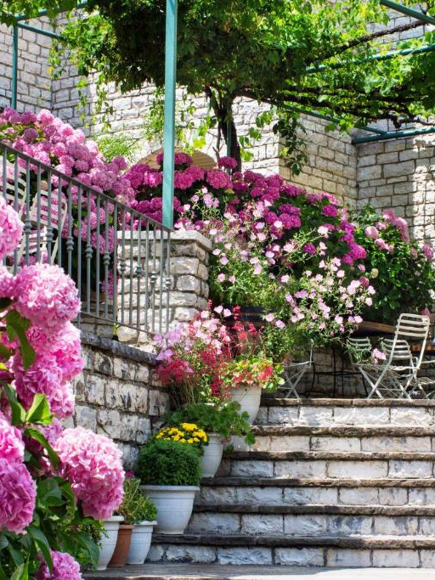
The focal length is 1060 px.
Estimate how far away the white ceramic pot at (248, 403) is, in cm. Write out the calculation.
Endpoints: (249, 385), (249, 425)
Physical size ~ 22.6 cm
Size in the image = 425 - 385 = 40 px
Distance = focal length * physical size / size in the image = 1060 * 22.6 / 40 = 598.9 cm
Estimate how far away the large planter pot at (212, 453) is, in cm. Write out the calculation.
Endpoints: (216, 433), (207, 478)
Physical size ~ 25.1 cm
Size in the image = sqrt((216 - 207)**2 + (478 - 433)**2) = 46 px
Distance = focal length * physical size / size in the image = 1060 * 25.1 / 46 = 578.4 cm
